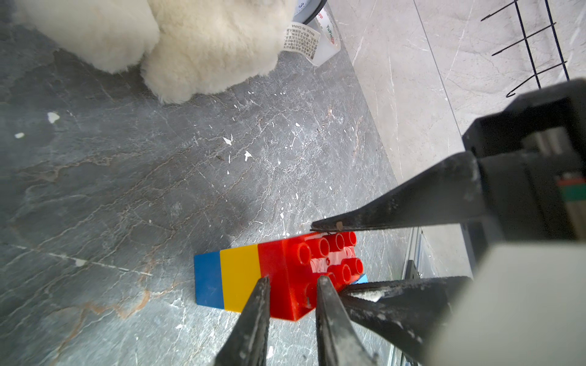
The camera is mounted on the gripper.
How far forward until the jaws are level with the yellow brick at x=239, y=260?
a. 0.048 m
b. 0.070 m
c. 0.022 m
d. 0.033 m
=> c
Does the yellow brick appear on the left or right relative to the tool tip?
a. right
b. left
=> b
